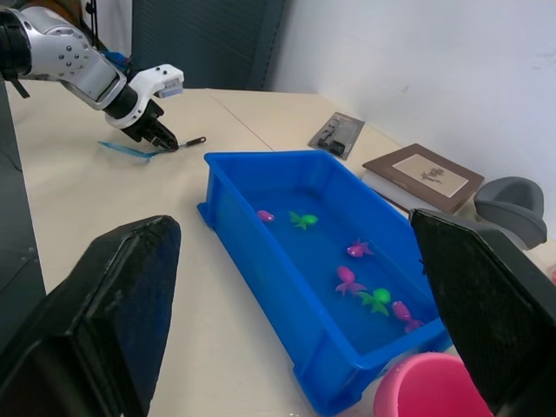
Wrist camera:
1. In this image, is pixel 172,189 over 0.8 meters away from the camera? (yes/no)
no
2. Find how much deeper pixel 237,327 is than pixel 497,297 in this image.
The gap is 0.244 meters.
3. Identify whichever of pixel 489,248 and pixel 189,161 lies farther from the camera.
The farther one is pixel 189,161.
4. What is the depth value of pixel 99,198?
Somewhere near 0.397 meters.
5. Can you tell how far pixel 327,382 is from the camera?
0.256 meters from the camera.
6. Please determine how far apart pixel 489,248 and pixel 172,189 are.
Roughly 0.421 meters.
